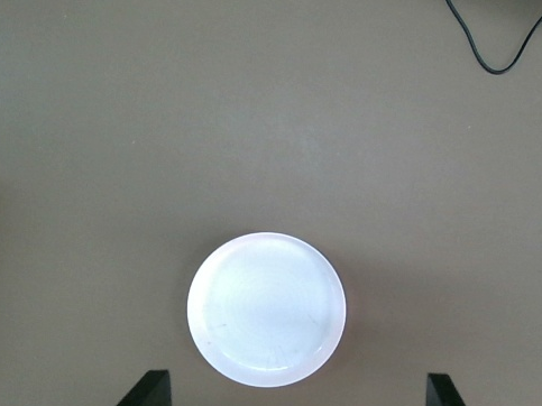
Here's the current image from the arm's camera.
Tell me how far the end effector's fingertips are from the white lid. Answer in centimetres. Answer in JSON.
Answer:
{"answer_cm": 36.4}
